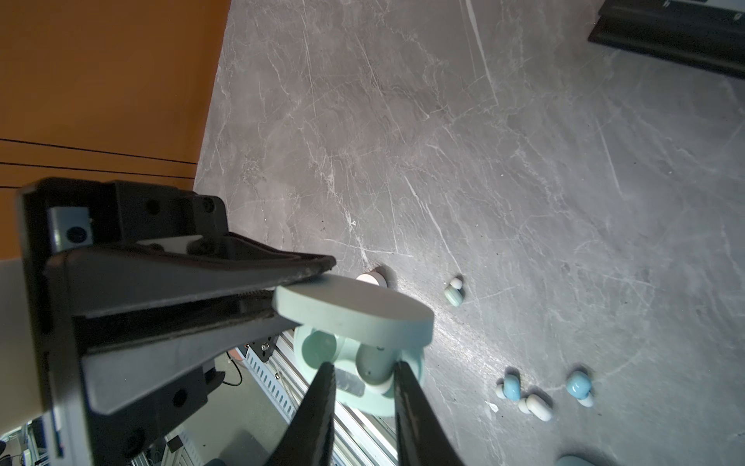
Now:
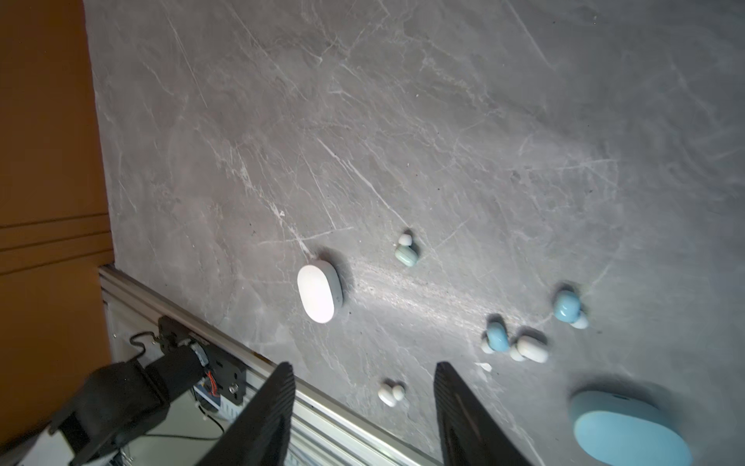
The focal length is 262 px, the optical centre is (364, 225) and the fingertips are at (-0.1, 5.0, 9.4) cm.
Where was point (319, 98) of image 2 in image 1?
[416, 146]
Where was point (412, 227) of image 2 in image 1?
[465, 275]
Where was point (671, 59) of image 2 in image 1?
[723, 227]
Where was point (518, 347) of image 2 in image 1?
[527, 402]
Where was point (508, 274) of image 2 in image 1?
[535, 342]
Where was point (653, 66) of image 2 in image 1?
[707, 227]
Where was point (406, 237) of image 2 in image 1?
[457, 281]
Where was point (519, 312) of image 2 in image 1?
[536, 374]
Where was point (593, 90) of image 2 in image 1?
[652, 226]
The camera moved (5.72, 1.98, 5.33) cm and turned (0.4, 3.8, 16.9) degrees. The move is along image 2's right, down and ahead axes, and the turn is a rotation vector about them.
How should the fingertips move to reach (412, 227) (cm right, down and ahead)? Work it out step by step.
In image 1: (465, 275)
Lens distortion: small
Corrected for the turn = (465, 275) rotated by (-0.4, -3.8, -16.9) degrees = (456, 247)
Parallax in x = 456 - 412 = 44 px
Pixels from centre = 456 - 364 = 92 px
Depth = (focal length * move right - pixels from centre * move ahead) / parallax = (262 * 5.72 - 92 * 5.33) / 44 = (1498.64 - 490.36) / 44 = 1008.28 / 44 = 22.9 cm
Right of the camera = (x - centre x) * depth / focal length = (412 - 364) * 22.9 / 262 = 4.2 cm
Down from the camera = (y - centre y) * depth / focal length = (227 - 225) * 22.9 / 262 = 0.2 cm
Offset = (right, down, depth) - fingertips = (4.2, 0.2, 22.9) - (-0.1, 5.0, 9.4) = (4.3, -4.8, 13.5) cm
Between the fingers? no
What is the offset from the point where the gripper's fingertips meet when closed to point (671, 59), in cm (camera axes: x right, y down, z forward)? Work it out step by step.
In image 1: (723, 227)
Lens distortion: small, but non-square pixels can throw off triangulation
Depth ≈ 15.2 cm
Right of the camera ≈ 17.9 cm
Down from the camera ≈ -9.0 cm
Offset = (right, down, depth) - fingertips = (17.9, -9.0, 15.2) - (-0.1, 5.0, 9.4) = (18.0, -14.0, 5.8) cm
Between the fingers? no
